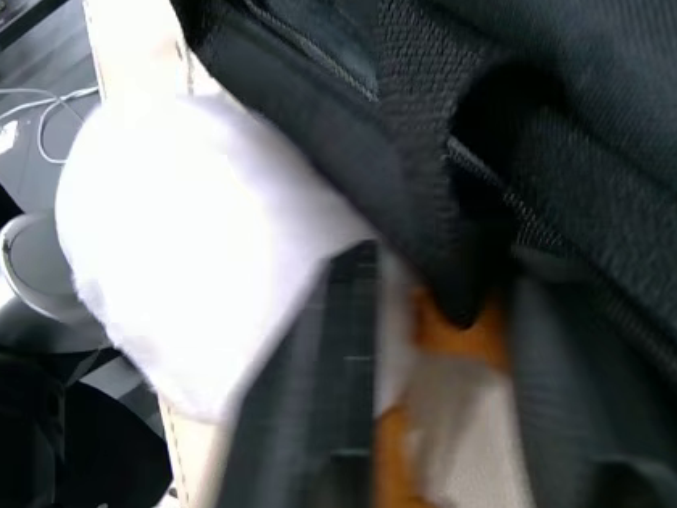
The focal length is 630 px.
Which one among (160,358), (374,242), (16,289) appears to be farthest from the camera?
(16,289)

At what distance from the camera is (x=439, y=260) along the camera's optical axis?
3.21 inches

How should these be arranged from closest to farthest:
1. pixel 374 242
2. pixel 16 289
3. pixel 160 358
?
pixel 374 242 < pixel 160 358 < pixel 16 289

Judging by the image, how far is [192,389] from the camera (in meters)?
0.118

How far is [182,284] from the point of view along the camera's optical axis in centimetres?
11.8

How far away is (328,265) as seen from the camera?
3.49 inches

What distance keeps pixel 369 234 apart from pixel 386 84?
0.033 meters

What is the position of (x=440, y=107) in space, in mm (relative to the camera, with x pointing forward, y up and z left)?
(73, 17, -12)

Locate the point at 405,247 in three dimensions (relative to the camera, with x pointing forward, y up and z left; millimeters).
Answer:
(88, 1, -9)

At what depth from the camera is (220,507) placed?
0.207 ft

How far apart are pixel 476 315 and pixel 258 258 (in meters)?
0.041

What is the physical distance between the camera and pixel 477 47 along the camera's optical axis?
0.076 meters

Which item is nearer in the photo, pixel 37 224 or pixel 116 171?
pixel 116 171

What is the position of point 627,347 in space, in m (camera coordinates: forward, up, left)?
(0.070, -0.011, -0.032)

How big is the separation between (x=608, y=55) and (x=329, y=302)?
44 mm

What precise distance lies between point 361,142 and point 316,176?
1.8 centimetres

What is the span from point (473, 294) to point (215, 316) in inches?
1.94

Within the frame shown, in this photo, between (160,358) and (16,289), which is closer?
(160,358)

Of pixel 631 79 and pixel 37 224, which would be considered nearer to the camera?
pixel 631 79

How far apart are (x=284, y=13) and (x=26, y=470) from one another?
9.92 inches

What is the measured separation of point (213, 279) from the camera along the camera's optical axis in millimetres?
114

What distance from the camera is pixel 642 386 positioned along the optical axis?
65 mm

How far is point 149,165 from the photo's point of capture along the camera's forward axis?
0.131m
